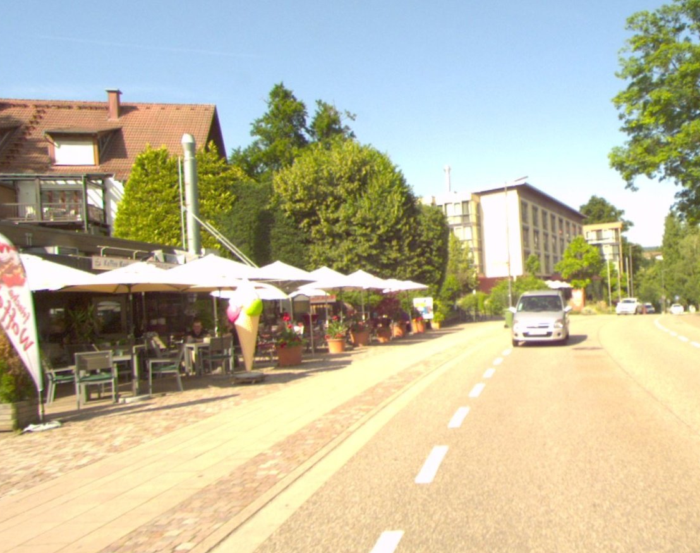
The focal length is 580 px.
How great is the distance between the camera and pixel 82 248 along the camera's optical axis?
23.1 metres

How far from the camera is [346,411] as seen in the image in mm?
8949

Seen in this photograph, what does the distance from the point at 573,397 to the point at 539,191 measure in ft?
212

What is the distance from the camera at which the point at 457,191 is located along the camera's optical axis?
236 ft

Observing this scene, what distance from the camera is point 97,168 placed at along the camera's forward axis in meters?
39.5

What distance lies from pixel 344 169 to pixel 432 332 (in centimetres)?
994

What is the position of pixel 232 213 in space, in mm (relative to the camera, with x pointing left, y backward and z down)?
(5192, -31489, -3038)

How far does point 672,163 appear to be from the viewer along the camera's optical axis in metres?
26.3

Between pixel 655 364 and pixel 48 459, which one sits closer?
pixel 48 459

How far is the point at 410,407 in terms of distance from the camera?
8.74m

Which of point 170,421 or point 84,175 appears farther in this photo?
point 84,175

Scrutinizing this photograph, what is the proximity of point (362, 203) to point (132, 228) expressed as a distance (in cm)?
1059

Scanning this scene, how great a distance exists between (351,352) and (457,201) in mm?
49554

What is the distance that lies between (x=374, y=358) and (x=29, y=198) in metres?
29.3

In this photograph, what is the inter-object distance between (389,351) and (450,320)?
14596mm

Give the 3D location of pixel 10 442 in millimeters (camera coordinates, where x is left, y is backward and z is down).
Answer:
(4133, -8974, 2178)

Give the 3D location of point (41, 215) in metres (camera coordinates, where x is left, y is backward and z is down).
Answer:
(15.17, -36.51, -3.07)

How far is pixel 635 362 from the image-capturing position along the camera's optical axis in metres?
11.9

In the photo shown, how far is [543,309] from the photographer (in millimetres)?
18550

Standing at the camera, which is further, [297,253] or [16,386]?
[297,253]

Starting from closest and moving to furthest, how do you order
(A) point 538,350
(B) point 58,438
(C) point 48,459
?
(C) point 48,459
(B) point 58,438
(A) point 538,350

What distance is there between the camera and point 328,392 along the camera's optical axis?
11152 mm

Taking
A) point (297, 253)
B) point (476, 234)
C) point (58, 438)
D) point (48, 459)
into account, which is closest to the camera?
point (48, 459)
